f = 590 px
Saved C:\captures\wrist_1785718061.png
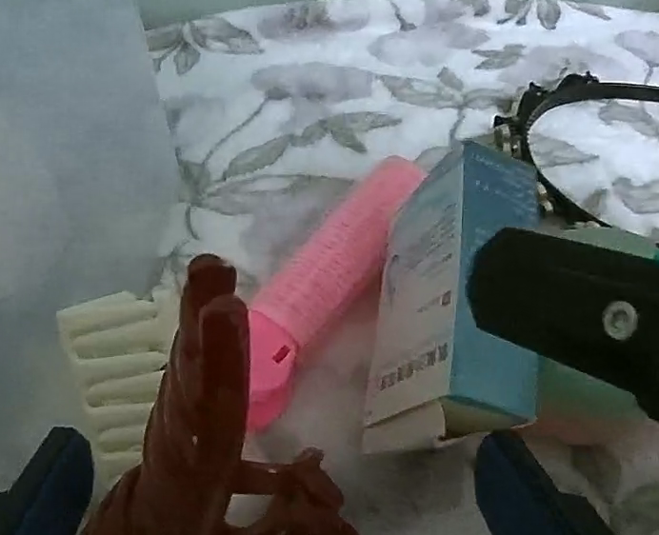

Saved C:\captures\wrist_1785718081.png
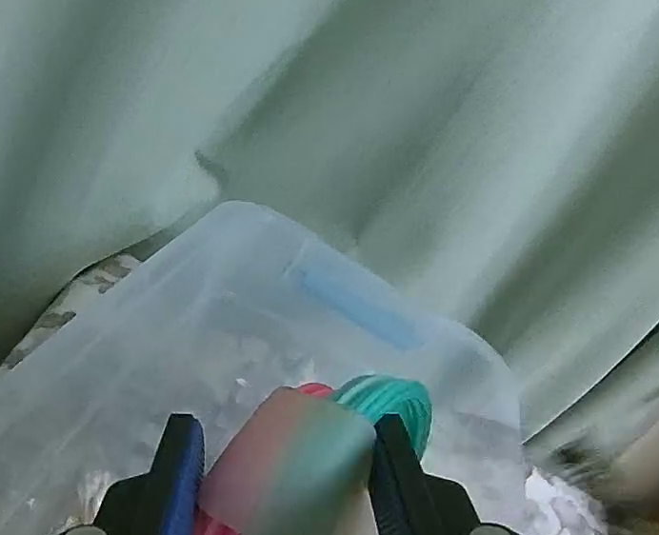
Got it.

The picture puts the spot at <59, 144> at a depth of 34.2 cm.
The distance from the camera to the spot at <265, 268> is 35.3 cm.
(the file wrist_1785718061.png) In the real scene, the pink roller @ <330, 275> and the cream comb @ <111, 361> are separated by 7.2 cm, point to point.
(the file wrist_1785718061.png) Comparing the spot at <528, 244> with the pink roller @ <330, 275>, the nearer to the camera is the spot at <528, 244>.
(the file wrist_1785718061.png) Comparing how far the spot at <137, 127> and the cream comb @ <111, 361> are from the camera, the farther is the spot at <137, 127>.
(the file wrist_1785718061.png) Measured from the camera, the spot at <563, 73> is 28.5 cm away.
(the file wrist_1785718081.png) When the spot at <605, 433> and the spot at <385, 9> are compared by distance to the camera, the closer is the spot at <385, 9>.
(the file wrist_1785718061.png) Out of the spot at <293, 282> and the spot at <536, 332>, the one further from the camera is the spot at <293, 282>.
